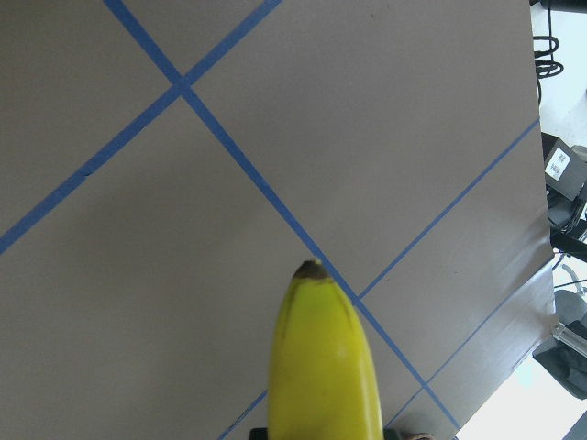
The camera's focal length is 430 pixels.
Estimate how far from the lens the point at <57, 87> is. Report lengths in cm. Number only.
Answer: 29.4
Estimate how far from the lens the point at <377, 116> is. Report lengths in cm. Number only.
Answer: 46.2
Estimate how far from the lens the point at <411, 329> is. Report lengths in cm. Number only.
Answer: 71.9
